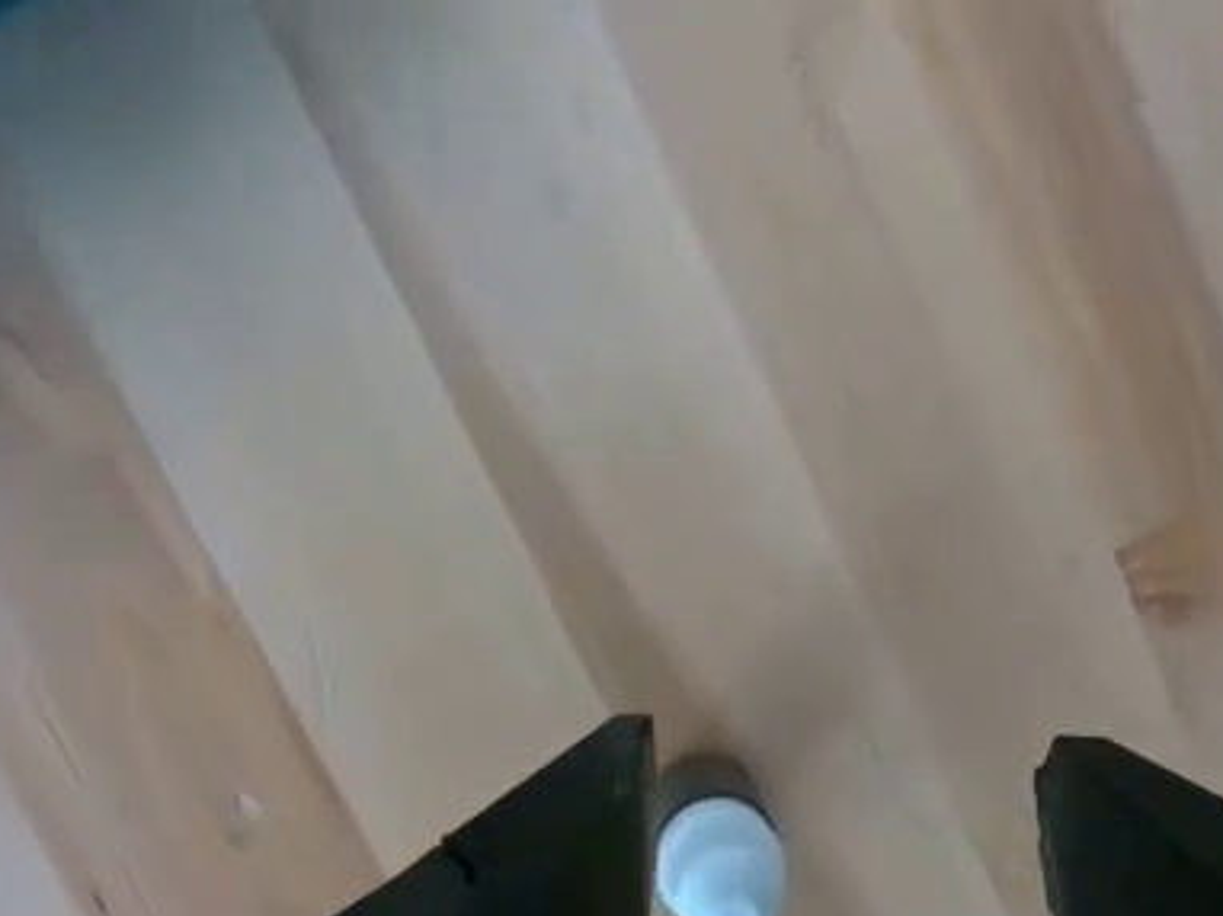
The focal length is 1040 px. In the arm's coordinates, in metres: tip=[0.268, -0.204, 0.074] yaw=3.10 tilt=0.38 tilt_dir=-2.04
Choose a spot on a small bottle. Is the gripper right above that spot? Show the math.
Small bottle: pixel (715, 834)
Where the gripper would land: (762, 702)
Offset right in the image ≈ -0.011 m
Offset up in the image ≈ -0.013 m
Image right, in the arm's axes = (cos(yaw), sin(yaw)) = (cos(3.10), sin(3.10)) = (-0.999, 0.042)
Image up, in the arm's axes = (-sin(yaw), cos(yaw)) = (-0.042, -0.999)
Move = offset right × image right + offset up × image up = -0.011 × (-0.999, 0.042) + (-0.013) × (-0.042, -0.999) = (0.012, 0.013) m
Goal = tip + move = (0.268, -0.204) + (0.012, 0.013) = (0.280, -0.191) m
Distance to move = √(0.012² + 0.013²) = 0.018 m
Lined up (within 0.02 m)? 0.018 < 0.02, so yes
